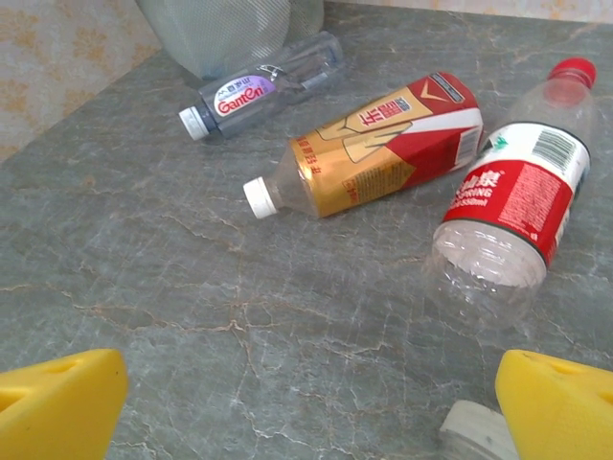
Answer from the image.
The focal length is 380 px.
what correction lines the end effector up with the gold bottle seen at [374, 144]? horizontal and vertical
=> right by 4.4 cm and up by 0.9 cm
Fingertips: closer than 10 cm to the red bottle seen at [508, 212]? True or false?
=> false
If the hand keeps moving straight where it points, how far until the fingertips are level with the gold bottle seen at [374, 144]?
=> ~19.4 cm
